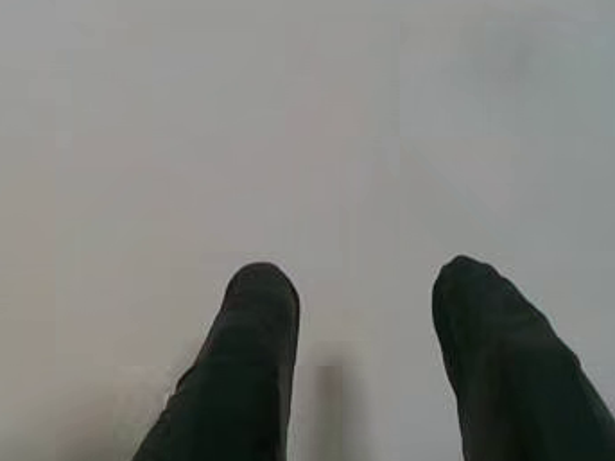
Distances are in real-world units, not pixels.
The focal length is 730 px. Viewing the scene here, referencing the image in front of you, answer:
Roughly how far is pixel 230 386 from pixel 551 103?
15.7cm

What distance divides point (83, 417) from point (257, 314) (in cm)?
9.2

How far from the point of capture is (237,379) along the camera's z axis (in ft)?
0.246

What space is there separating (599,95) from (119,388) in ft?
0.490

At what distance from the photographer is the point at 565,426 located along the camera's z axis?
2.73 inches

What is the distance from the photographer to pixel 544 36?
0.691 ft

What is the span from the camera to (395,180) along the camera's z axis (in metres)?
0.190

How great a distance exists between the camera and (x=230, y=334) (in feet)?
0.271

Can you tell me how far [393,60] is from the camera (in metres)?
0.206

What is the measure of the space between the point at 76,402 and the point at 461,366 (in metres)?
0.107

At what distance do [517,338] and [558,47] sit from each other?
15.2cm

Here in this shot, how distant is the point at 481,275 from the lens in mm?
96

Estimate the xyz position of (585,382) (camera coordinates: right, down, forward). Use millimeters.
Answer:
(28, 15, 74)

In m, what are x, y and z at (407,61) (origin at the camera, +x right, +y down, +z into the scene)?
(0.028, -0.048, 0.206)

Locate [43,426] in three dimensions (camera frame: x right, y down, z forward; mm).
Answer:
(-59, 44, 162)

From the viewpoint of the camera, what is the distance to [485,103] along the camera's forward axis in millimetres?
201

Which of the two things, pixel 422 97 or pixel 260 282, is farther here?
pixel 422 97

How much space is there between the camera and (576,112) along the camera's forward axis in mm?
201

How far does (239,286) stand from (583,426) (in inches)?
1.86
